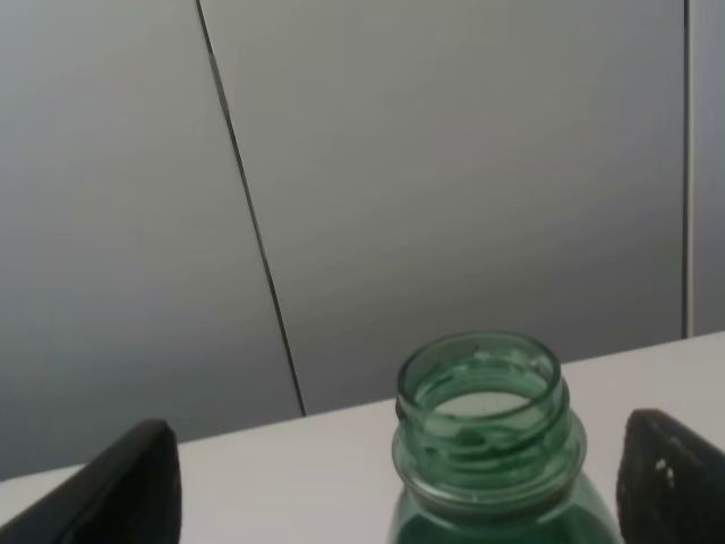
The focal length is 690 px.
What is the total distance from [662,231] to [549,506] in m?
0.56

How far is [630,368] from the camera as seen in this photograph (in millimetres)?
512

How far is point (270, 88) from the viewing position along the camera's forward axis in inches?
22.12

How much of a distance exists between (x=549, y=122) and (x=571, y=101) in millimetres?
24

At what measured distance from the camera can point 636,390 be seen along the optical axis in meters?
0.49

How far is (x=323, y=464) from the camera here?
472 millimetres

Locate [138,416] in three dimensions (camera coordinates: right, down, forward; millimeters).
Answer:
(-214, 143, 669)

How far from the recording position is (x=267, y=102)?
566mm

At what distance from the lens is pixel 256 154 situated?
583mm

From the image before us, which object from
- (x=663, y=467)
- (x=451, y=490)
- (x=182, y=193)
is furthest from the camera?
(x=182, y=193)

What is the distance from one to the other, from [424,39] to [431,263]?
0.648ft

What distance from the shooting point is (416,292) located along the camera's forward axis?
0.65 meters

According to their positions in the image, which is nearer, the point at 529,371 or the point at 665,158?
the point at 529,371

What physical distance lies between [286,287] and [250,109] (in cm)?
16.3

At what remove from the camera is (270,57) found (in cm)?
55.2

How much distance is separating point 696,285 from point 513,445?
60.5 cm

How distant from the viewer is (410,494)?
168mm

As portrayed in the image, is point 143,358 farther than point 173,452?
Yes

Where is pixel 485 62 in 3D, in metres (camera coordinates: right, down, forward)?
(0.102, -0.169, 0.570)

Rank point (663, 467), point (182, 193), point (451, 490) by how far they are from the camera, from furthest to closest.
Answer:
point (182, 193) > point (451, 490) > point (663, 467)

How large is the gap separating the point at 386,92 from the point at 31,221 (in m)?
0.32

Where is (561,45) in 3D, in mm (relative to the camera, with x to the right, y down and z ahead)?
(164, -183, 570)

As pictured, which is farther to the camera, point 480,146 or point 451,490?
point 480,146
